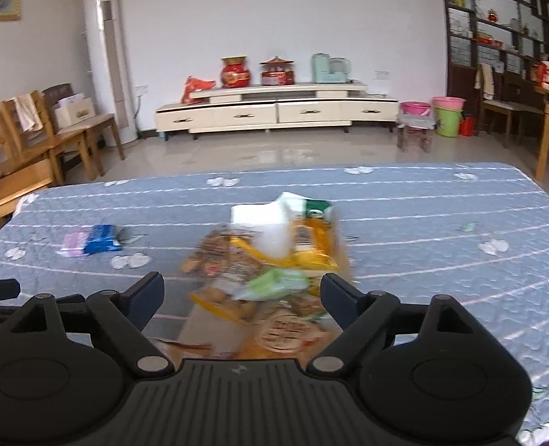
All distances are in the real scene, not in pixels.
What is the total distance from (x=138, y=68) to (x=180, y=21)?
1.974 ft

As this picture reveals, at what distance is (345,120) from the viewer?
242.4 centimetres

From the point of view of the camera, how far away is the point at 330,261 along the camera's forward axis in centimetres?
31.8

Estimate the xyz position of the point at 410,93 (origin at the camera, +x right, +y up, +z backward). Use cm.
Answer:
(131.2, 119.2, -245.3)

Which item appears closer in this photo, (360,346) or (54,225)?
(360,346)

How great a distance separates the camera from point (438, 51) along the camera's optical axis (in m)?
2.22

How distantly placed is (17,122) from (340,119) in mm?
2520

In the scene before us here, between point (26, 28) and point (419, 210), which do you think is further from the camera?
point (26, 28)

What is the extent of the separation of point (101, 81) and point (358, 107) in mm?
2272

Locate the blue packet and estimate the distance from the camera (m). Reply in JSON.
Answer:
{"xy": [102, 244], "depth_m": 0.387}

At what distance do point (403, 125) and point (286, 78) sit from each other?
3.420 ft

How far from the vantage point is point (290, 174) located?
1.946 feet

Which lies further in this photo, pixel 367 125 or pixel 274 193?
pixel 367 125

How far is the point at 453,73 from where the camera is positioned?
228.6 cm

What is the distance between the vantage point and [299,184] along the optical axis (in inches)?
21.78

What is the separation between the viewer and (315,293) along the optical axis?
0.905 ft

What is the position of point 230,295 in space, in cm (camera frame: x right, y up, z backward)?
(-4.0, -6.8, -27.6)

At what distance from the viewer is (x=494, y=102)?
7.027ft

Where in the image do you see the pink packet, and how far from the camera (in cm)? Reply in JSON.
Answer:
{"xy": [76, 243], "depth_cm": 38.9}
